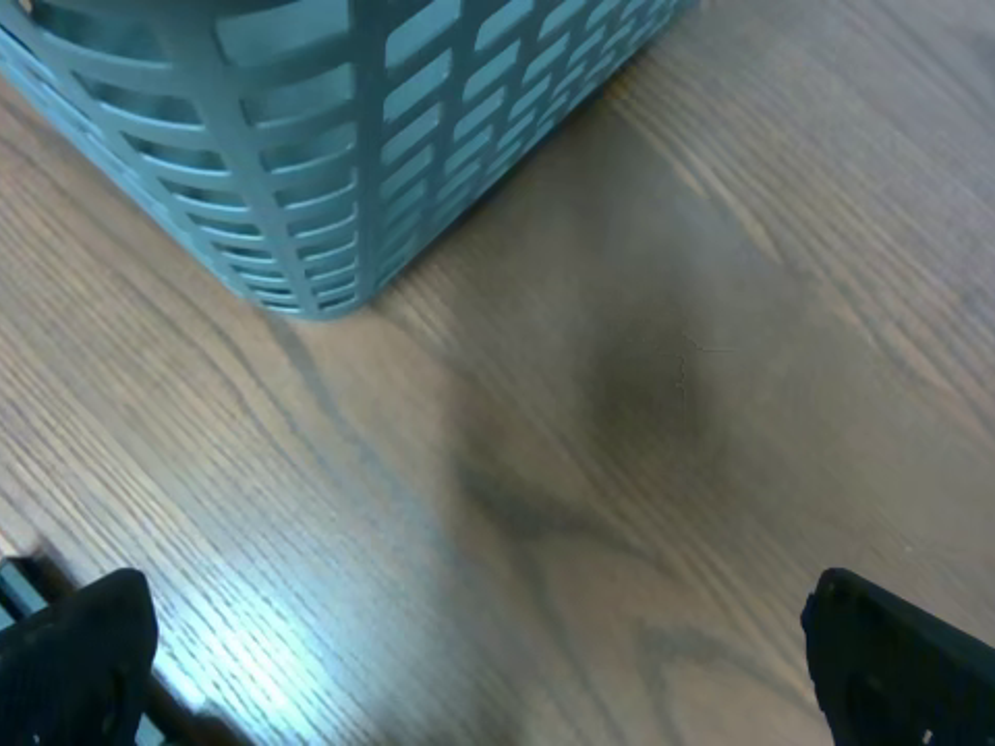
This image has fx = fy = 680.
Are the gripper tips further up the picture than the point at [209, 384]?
No.
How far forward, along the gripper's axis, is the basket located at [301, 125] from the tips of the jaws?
96 millimeters along the approach axis.
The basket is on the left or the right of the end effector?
The basket? left.
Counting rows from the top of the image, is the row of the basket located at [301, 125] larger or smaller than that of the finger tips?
The row number is smaller for the basket located at [301, 125].
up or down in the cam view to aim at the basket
Shift up.
